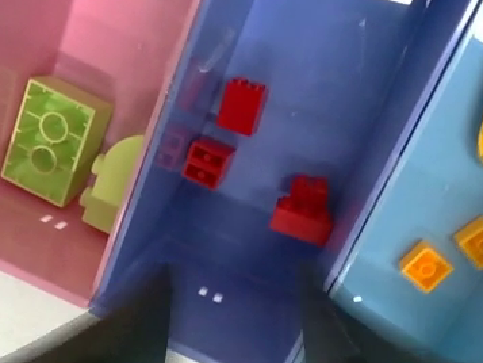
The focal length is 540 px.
the pink bin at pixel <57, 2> horizontal side vs hand: left
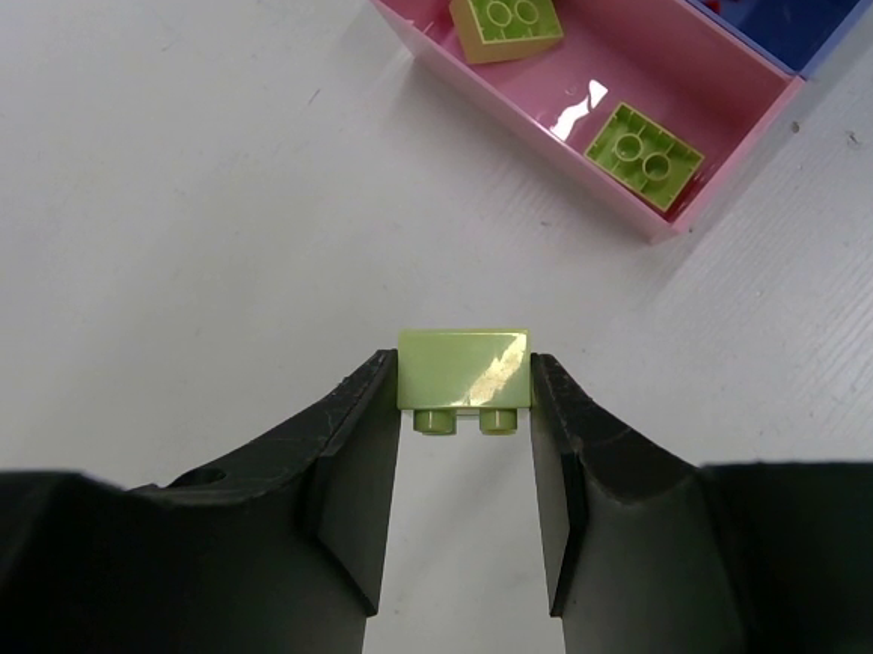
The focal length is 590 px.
the pink container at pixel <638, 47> horizontal side vs hand: right
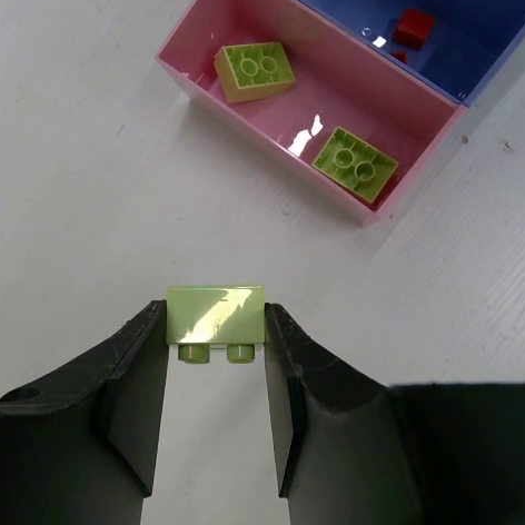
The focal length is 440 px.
the yellow-green lego at pixel <255, 71> horizontal side vs hand: right
